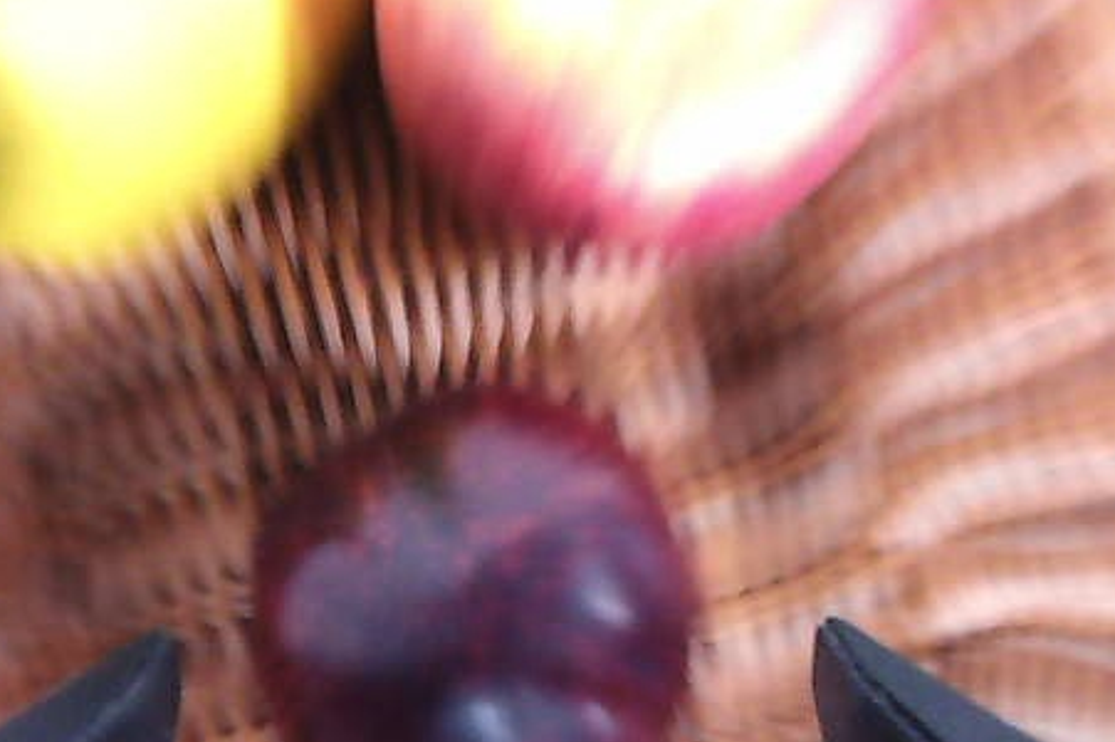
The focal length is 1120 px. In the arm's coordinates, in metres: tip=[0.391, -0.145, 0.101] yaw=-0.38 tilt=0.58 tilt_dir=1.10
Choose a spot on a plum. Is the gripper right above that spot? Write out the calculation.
Plum: pixel (473, 619)
Going straight down, the gripper lands at: (505, 655)
Gap right in the image ≈ -0.004 m
Gap up in the image ≈ 0.005 m
Image right, in the arm's axes = (cos(yaw), sin(yaw)) = (cos(-0.38), sin(-0.38)) = (0.929, -0.371)
Image up, in the arm's axes = (-sin(yaw), cos(yaw)) = (0.371, 0.929)
Move = gap right × image right + gap up × image up = -0.004 × (0.929, -0.371) + 0.005 × (0.371, 0.929) = (-0.002, 0.006) m
Target = tip + move = (0.391, -0.145) + (-0.002, 0.006) = (0.389, -0.139) m
Distance to move = √((-0.002)² + 0.006²) = 0.006 m
Lined up (within 0.02 m)? 0.006 < 0.02, so yes
